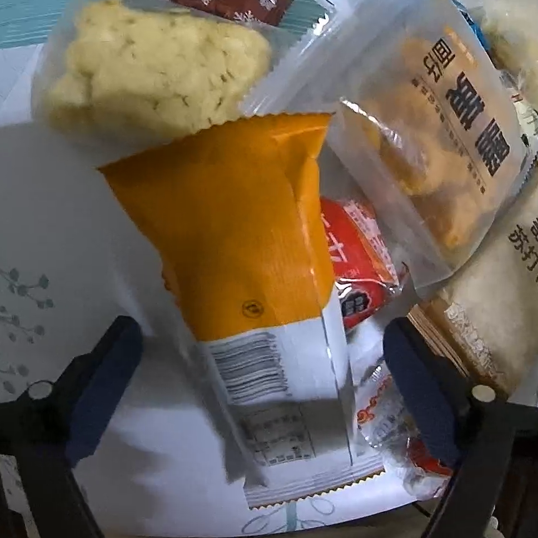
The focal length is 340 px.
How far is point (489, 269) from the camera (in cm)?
11.5
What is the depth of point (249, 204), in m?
0.071
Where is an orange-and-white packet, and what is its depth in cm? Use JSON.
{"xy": [255, 243], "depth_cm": 7.2}
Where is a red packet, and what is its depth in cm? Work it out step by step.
Pixel: (361, 254)
Edge pixels: (349, 201), (373, 314)
Span in the image = √((373 - 349)² + (314 - 201)²) = 116 px
True span ≈ 3.8 cm
Depth = focal length · true span / span in the image = 340 · 3.8 / 116 = 11.1 cm
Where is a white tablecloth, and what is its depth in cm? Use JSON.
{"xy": [0, 198], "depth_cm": 11.3}
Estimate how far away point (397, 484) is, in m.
0.120
